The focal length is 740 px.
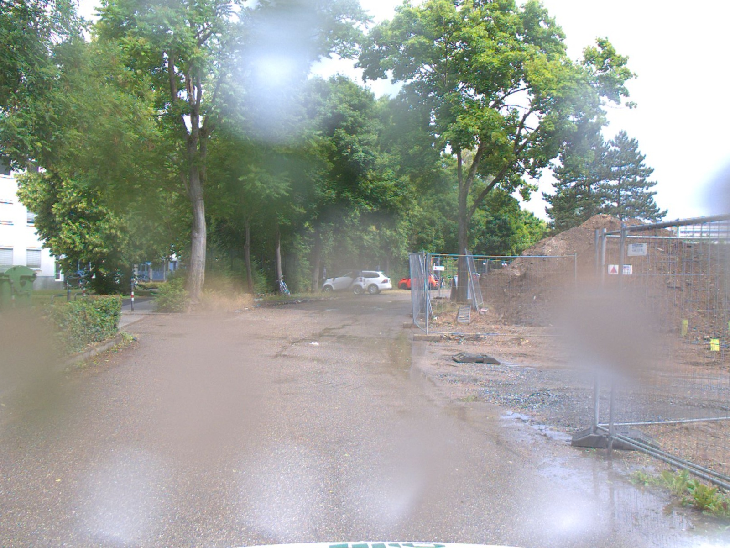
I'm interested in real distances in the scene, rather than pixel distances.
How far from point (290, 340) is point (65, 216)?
2421 cm

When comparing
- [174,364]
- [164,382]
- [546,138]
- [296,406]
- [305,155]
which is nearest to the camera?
[296,406]

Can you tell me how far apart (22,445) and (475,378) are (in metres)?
7.28

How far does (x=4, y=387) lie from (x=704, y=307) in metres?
17.7

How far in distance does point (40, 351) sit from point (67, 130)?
9.50ft

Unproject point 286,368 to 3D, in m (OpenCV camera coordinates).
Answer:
(-1.36, 1.56, 12.74)

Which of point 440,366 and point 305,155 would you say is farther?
point 305,155

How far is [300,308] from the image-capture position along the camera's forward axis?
30348 millimetres

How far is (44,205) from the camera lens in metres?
37.6

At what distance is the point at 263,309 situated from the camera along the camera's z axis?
28.6 meters

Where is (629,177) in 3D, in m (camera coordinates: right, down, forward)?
(28.74, -9.94, 80.55)

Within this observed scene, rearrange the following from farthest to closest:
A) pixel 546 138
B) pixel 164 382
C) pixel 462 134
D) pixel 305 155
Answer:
pixel 305 155 > pixel 462 134 > pixel 546 138 > pixel 164 382

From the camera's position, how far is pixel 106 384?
10.2 m

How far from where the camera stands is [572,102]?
22011 mm

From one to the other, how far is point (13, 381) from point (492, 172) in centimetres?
2109

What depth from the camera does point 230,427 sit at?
7.77 m

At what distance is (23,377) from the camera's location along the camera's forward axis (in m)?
9.37

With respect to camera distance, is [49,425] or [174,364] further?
[174,364]

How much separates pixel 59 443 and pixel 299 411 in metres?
2.93

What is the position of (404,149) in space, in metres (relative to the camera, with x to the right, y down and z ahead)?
(1.56, -4.69, 29.16)

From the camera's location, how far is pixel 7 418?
767 cm

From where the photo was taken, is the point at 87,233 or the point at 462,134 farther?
the point at 87,233

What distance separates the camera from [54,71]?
9.33 metres
